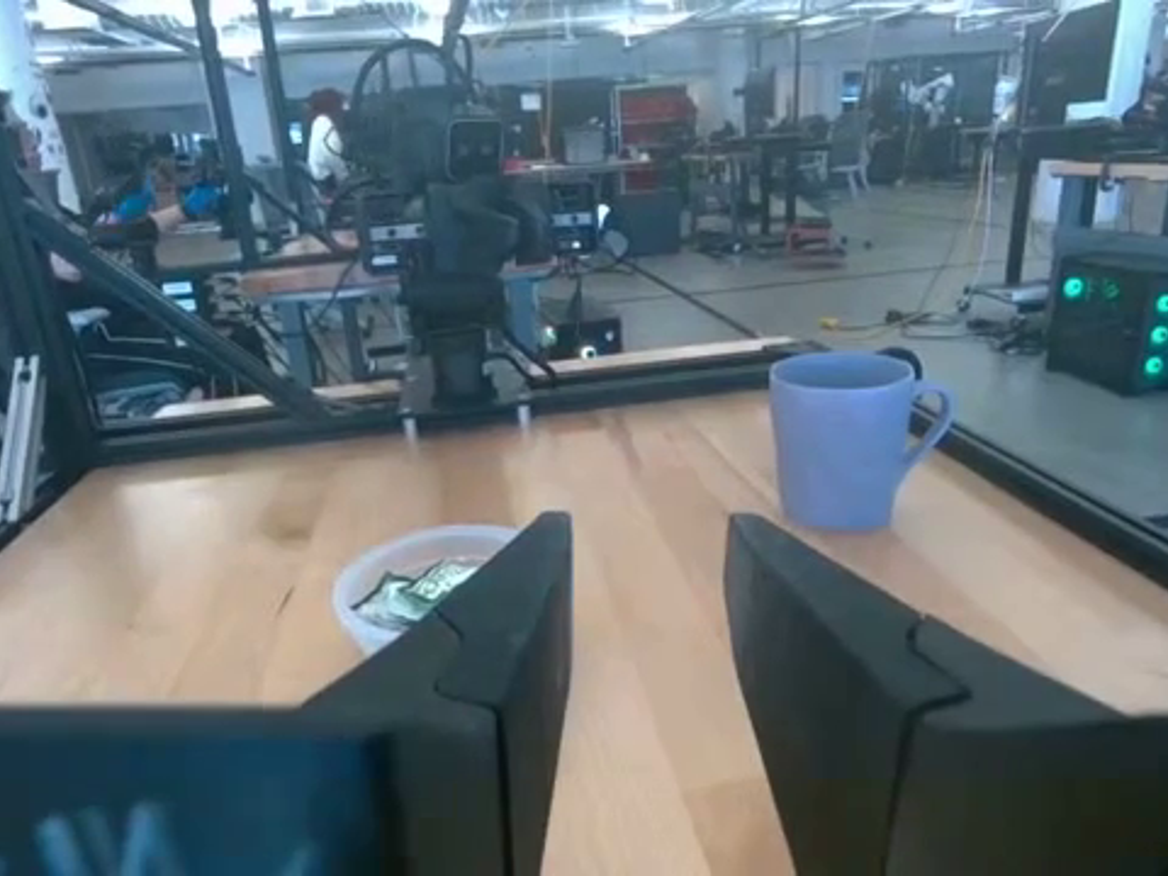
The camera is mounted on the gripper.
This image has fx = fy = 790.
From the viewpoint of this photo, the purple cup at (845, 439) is 48cm away.
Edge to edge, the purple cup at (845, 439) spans 11cm.
